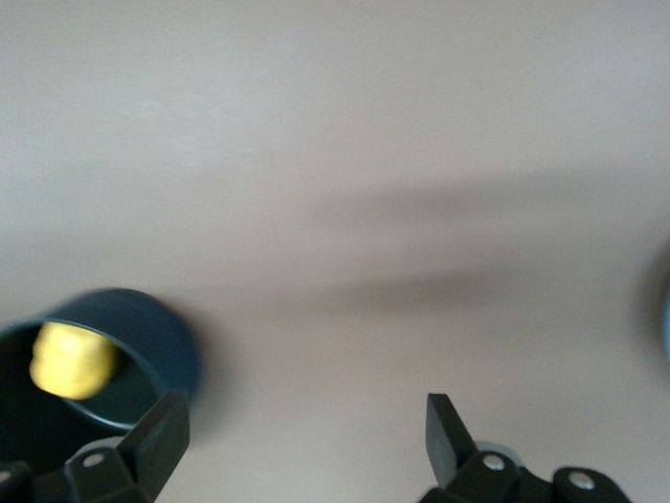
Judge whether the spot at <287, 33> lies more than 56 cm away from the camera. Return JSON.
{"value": false}
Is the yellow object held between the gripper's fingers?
No, it isn't.
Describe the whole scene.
A dark blue round container lies at the lower left of a plain pale surface, with a lumpy yellow object in it. Two black gripper fingers reach in from the bottom edge, and a sliver of something light blue shows at the right edge. Soft shadows fall across the surface.
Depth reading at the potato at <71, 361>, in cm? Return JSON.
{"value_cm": 33.0}
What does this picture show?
It shows a robot gripper's black fingers over a pale surface, near a dark blue container with a yellow lump in it.
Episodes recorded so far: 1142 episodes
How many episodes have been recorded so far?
So far, 1142 episodes have been recorded.
